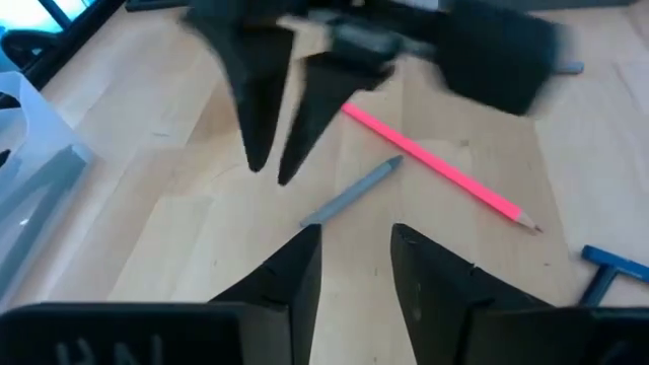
1. Tell me the along-axis distance from the gripper's tips to the grey stick at column 350, row 193. Reply in plain English.
Approx. 118 mm.
2. Determine whether the gripper is lined up with the grey stick at column 350, row 193 to a tolerance of 10 mm.
No
